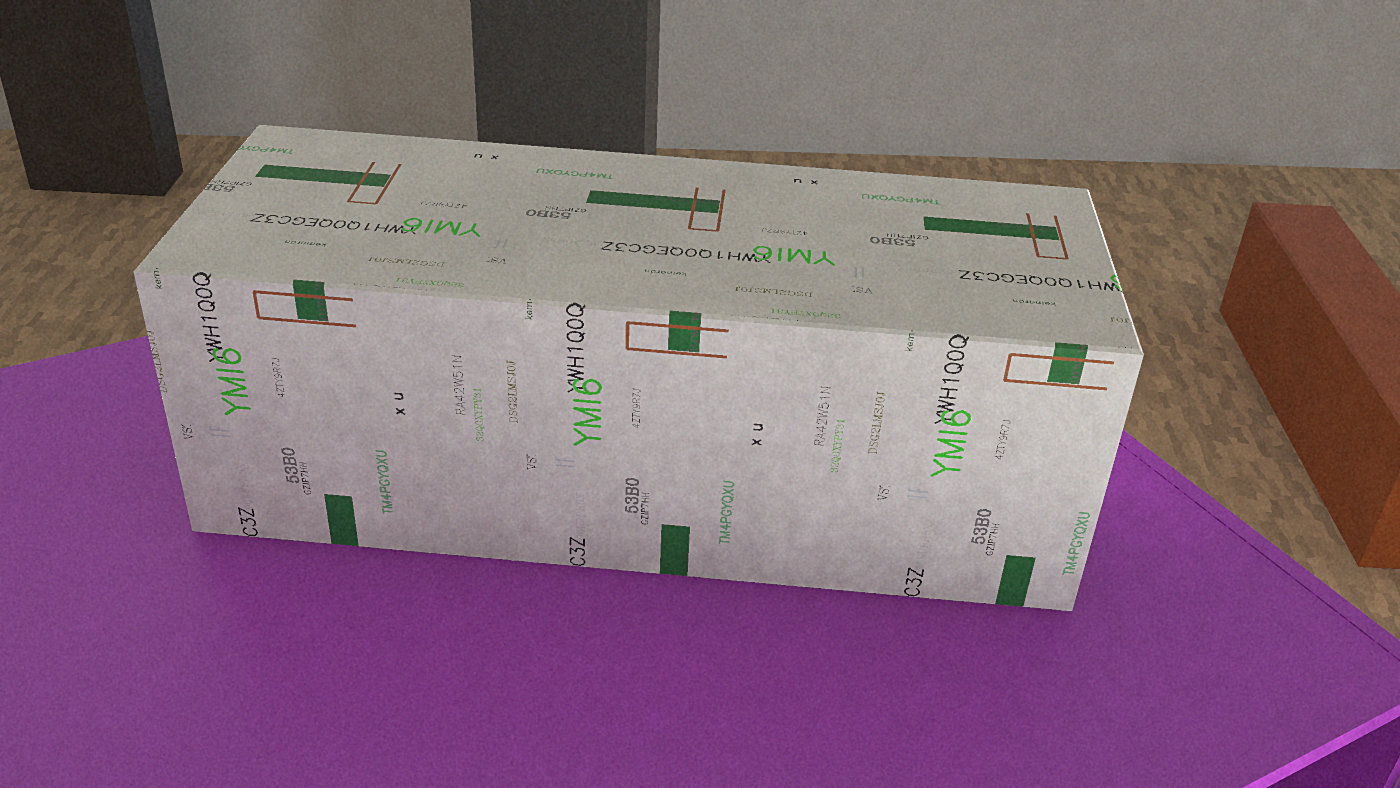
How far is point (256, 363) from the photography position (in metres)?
0.294

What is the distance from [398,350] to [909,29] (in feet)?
8.749

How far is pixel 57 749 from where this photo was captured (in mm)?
270

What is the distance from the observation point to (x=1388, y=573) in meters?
1.905

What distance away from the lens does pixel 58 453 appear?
34.7 centimetres

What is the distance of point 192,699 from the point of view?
0.282 meters

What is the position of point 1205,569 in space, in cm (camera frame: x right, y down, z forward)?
(12.3, 4.3, 33.0)

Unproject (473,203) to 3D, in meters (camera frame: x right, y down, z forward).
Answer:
(-0.052, -0.044, 0.312)

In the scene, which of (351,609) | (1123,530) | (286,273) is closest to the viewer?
(286,273)

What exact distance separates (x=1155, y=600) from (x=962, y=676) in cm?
5.6

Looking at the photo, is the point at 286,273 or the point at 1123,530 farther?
the point at 1123,530

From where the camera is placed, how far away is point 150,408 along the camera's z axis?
36.4 cm

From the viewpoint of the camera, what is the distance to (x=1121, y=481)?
0.357 meters

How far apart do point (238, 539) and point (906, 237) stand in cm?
17.3

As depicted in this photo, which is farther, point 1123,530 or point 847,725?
point 1123,530

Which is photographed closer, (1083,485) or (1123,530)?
(1083,485)

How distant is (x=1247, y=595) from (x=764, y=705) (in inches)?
4.85

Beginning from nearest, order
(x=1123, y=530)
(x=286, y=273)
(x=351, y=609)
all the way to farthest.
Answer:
(x=286, y=273)
(x=351, y=609)
(x=1123, y=530)

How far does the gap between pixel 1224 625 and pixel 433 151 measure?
220mm

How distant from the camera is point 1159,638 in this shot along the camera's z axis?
1.016 ft

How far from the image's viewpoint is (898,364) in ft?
0.918

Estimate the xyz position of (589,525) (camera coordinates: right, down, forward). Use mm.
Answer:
(-25, 30, 312)

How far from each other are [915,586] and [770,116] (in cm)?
266.8
